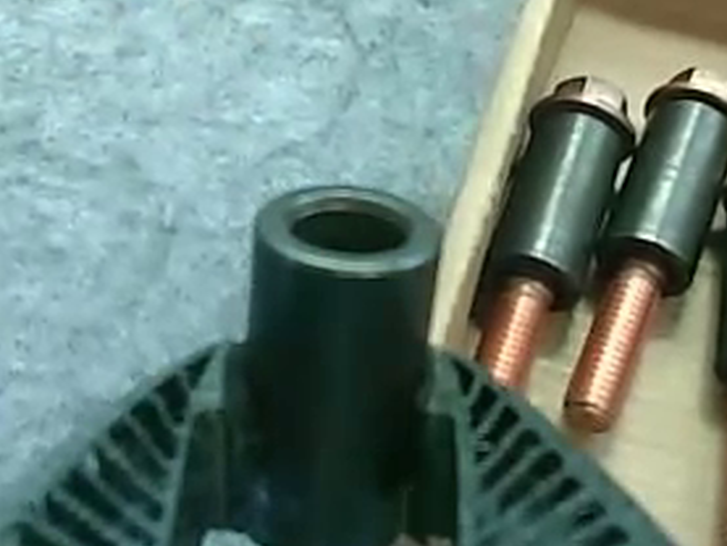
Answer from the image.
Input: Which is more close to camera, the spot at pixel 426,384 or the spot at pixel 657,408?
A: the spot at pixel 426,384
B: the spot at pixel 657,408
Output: A
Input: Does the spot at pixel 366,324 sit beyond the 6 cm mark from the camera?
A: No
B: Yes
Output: B
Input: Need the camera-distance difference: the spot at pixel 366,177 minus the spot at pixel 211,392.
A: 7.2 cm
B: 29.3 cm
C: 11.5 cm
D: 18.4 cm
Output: C
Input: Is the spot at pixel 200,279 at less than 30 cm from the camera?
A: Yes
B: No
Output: A
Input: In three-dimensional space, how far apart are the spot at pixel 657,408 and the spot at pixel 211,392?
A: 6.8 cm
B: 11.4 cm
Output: B
